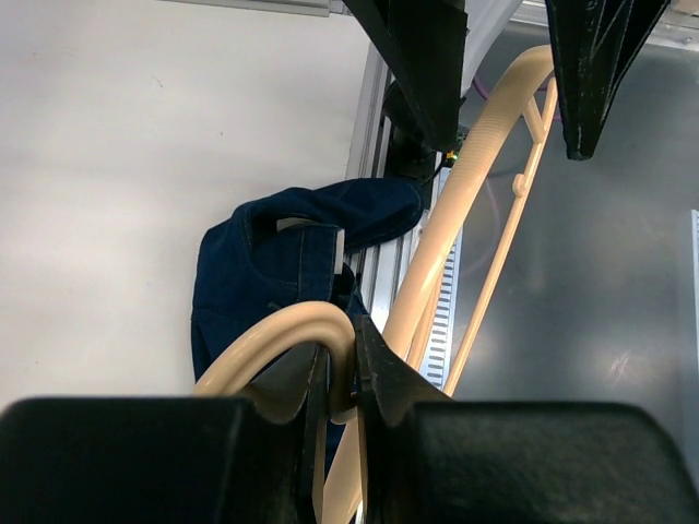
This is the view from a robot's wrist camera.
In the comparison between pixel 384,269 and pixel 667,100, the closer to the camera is pixel 384,269.
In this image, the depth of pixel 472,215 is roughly six hundred three millimetres.
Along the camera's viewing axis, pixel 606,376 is five hundred fifty-nine millimetres out.
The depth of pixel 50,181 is five hundred eighty-two millimetres.
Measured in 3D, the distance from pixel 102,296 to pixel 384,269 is three hundred seventy-two millimetres.
